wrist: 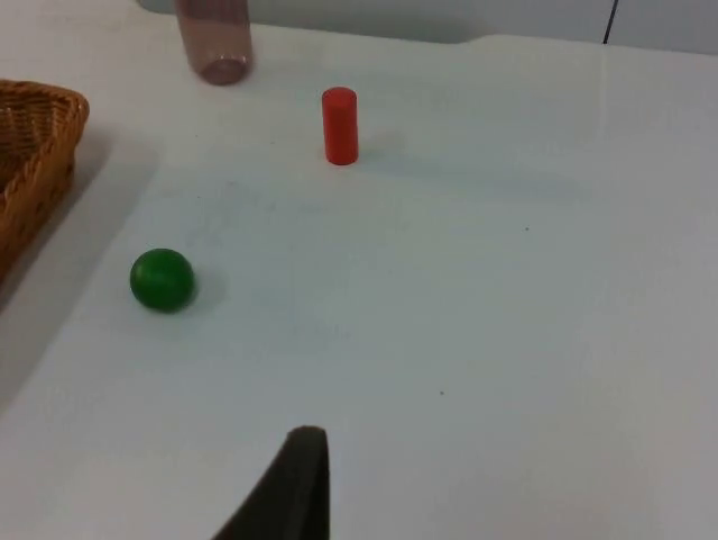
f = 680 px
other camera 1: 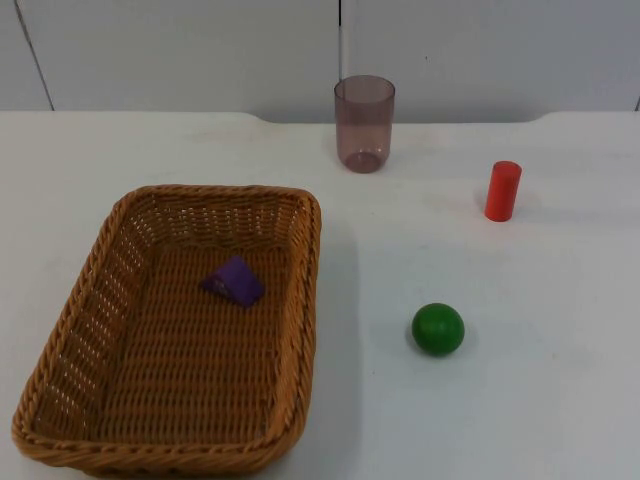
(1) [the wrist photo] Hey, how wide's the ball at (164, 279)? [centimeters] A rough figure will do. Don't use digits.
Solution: four centimetres
